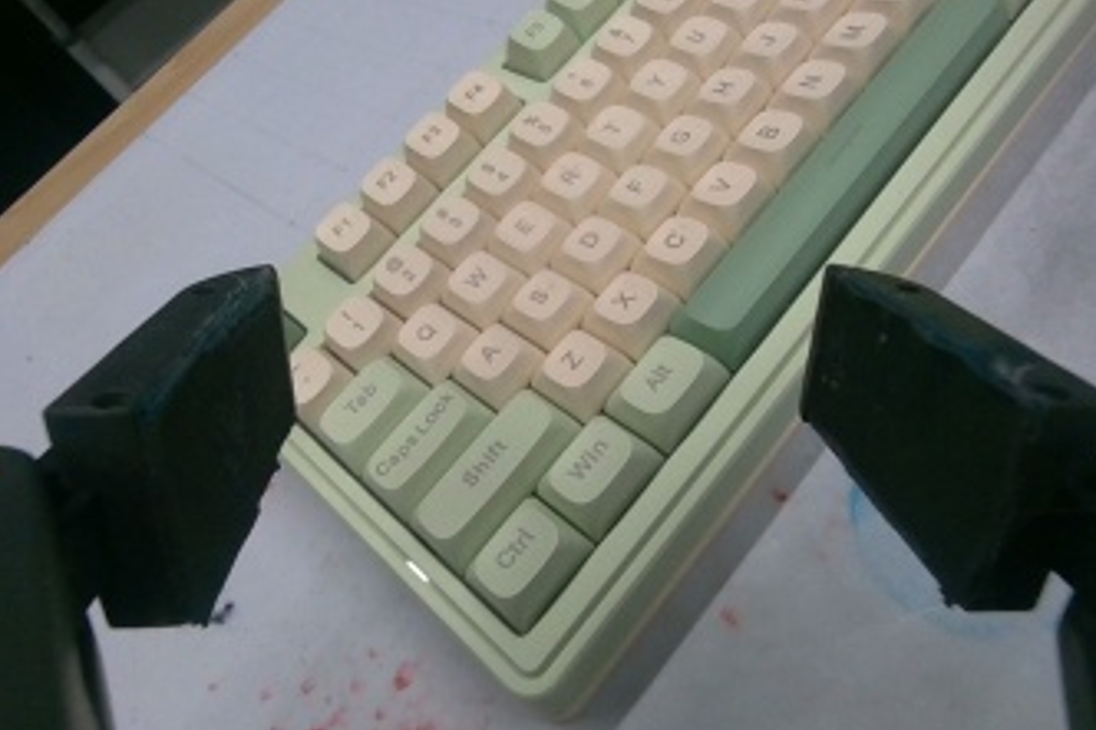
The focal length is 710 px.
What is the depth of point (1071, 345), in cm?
15.2
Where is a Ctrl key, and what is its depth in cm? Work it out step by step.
Pixel: (529, 563)
Edge pixels: (492, 605), (563, 518)
Span in the image = √((563 - 492)² + (605 - 518)²) = 112 px
Actual span ≈ 2.2 cm
Distance = focal length · actual span / span in the image = 710 · 2.2 / 112 = 13.9 cm
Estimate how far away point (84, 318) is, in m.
0.29
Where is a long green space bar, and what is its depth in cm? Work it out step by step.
Pixel: (724, 322)
Edge pixels: (814, 150), (874, 197)
Span in the image = √((874 - 814)² + (197 - 150)²) = 76 px
Actual span ≈ 1.7 cm
Distance = focal length · actual span / span in the image = 710 · 1.7 / 76 = 15.9 cm
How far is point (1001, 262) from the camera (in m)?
0.17
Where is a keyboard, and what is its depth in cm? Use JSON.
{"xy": [727, 127], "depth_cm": 18.4}
